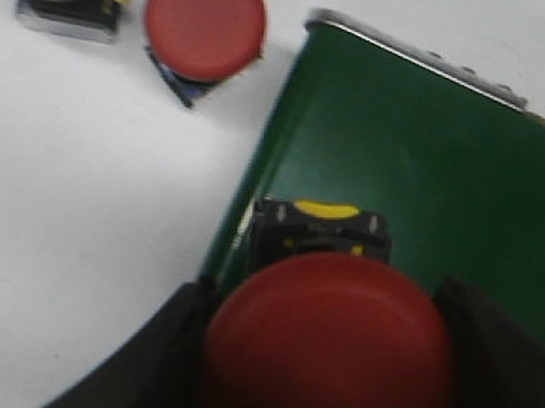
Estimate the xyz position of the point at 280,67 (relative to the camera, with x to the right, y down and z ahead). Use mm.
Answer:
(4, -59, 292)

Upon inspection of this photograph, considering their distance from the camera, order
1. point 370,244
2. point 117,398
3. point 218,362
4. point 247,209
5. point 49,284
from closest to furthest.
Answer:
point 117,398
point 218,362
point 370,244
point 247,209
point 49,284

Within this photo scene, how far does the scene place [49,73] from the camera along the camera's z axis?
0.923 ft

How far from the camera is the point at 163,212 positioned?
0.935 feet

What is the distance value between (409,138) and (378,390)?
0.137 meters

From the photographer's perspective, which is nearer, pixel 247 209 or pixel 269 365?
pixel 269 365

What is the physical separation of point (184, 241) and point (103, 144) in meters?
0.051

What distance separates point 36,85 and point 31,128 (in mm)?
17

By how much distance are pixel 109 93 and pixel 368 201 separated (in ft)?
0.403

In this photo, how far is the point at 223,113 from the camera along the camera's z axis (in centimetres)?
28.9

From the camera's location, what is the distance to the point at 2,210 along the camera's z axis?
0.912 ft

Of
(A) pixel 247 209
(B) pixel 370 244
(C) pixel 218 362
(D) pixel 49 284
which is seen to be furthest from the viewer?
(D) pixel 49 284

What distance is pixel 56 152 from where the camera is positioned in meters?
0.281

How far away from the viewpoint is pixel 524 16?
30.5 cm

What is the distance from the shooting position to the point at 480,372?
9.7 centimetres

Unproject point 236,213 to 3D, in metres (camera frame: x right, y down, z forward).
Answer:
(-0.012, 0.003, 0.224)

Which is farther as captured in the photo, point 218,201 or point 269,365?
point 218,201

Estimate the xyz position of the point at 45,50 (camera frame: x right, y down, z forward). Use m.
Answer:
(-0.091, -0.062, 0.281)

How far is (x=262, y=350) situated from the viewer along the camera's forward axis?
0.335 feet

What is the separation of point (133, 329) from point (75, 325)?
2.2cm

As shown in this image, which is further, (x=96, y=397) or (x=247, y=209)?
(x=247, y=209)

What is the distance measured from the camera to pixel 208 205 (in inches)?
11.31

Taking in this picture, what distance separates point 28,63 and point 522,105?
0.627 feet
